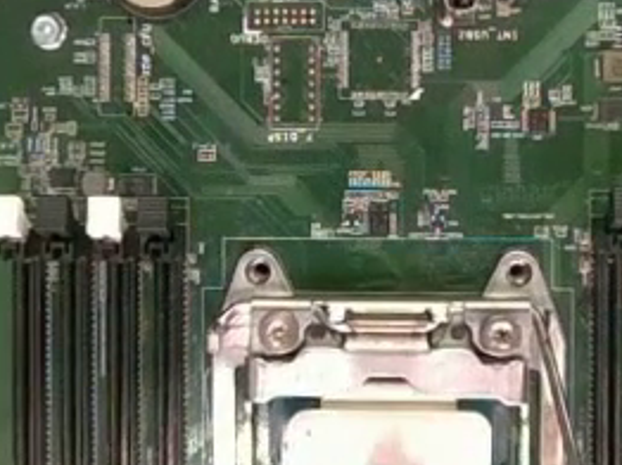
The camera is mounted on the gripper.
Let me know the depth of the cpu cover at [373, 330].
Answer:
Around 20.0 cm.
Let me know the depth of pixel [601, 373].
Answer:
Around 20.1 cm.
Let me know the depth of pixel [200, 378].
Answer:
Around 20.7 cm.
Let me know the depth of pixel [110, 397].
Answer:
Around 20.8 cm.
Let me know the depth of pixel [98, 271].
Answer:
Around 20.5 cm.
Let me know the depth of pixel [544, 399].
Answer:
Around 20.3 cm.
